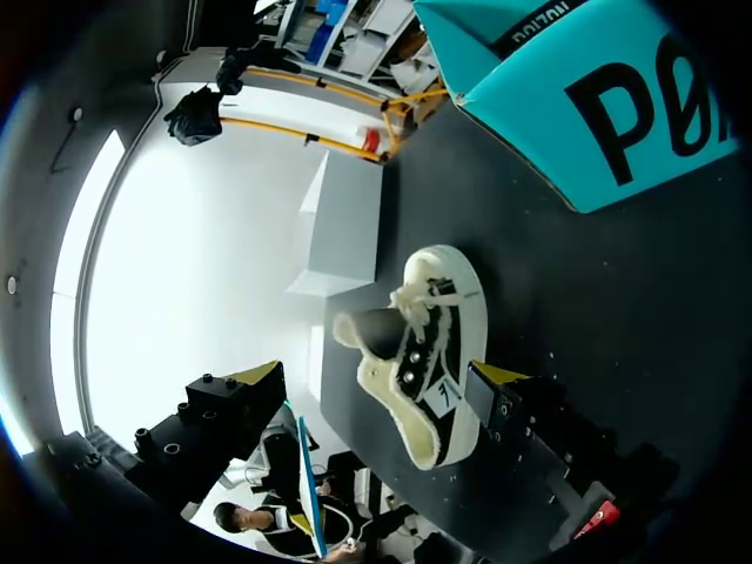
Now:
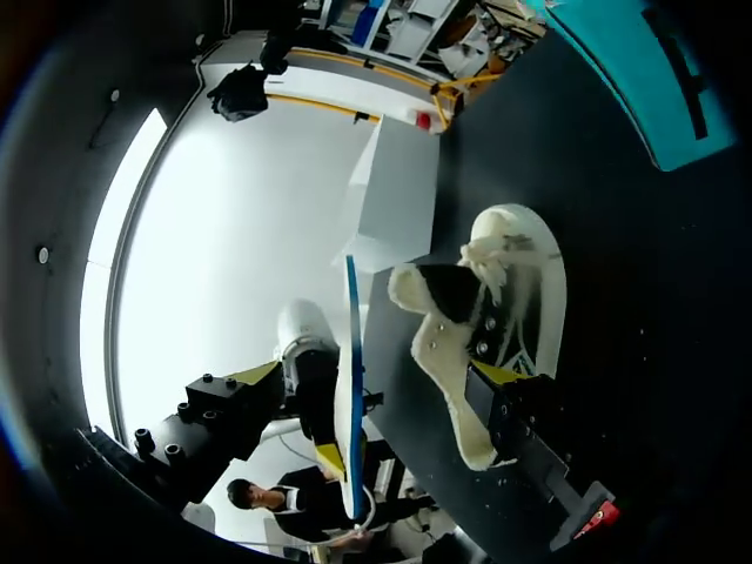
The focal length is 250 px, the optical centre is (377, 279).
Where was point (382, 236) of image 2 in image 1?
[330, 270]
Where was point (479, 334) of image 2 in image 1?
[406, 366]
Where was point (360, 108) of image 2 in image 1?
[310, 129]
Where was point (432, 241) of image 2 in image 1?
[376, 270]
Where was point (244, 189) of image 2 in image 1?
[200, 215]
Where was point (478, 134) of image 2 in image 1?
[416, 169]
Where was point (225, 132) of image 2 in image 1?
[180, 154]
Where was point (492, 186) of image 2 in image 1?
[427, 222]
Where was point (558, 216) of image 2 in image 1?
[481, 255]
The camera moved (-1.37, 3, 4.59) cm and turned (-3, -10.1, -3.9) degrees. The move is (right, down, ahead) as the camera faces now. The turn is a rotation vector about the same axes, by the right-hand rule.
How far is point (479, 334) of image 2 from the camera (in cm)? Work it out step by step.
In image 1: (406, 366)
Lens distortion: too large to triangulate
Depth ≈ 15.6 cm
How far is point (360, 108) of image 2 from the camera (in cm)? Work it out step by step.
In image 1: (310, 129)
Lens distortion: too large to triangulate
Depth ≈ 186.4 cm
